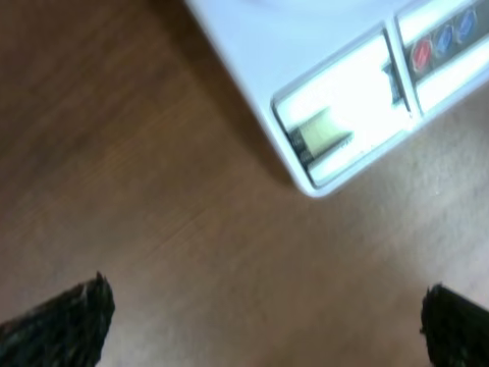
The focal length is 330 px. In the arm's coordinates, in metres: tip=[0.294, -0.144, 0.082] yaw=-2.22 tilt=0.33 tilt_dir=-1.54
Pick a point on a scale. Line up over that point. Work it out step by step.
Scale: at (350, 69)
Going straight down, the gripper lands at: (228, 204)
Offset right in the picture ≈ 0.058 m
Offset up in the picture ≈ 0.071 m
Picture right, in the arm's axes = (cos(yaw), sin(yaw)) = (cos(-2.22), sin(-2.22)) = (-0.605, -0.797)
Picture up, in the arm's axes = (-sin(yaw), cos(yaw)) = (0.797, -0.605)
Move = offset right · picture right + offset up · picture up = 0.058 · (-0.605, -0.797) + 0.071 · (0.797, -0.605) = (0.021, -0.089) m
Target = tip + move = (0.294, -0.144) + (0.021, -0.089) = (0.315, -0.233) m
Length of the move = √(0.021² + (-0.089)²) = 0.091 m
Lined up before the move (within 0.02 m)? 0.091 ≥ 0.02, so no
